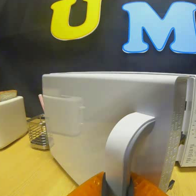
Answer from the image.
Camera-to-surface at x=121, y=9 range in metres?
0.622 m.

distance from camera to the surface at x=145, y=106 in metres?
0.119 m.

Identify whichever of the door handle seen at x=127, y=150 and the surface at x=42, y=39 lies farther from the camera.
The surface at x=42, y=39.

